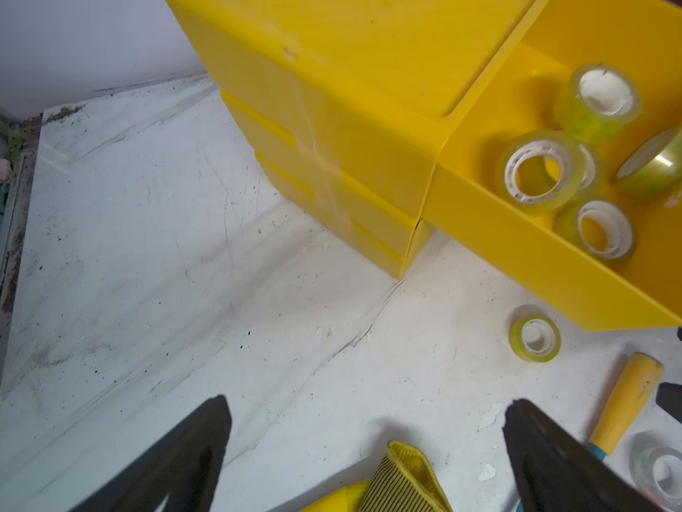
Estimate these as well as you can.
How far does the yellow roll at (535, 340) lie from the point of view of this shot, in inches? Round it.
12
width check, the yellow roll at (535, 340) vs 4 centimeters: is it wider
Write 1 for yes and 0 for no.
1
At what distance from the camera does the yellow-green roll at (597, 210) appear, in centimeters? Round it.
19
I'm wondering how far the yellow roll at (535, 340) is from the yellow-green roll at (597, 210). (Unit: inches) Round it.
7
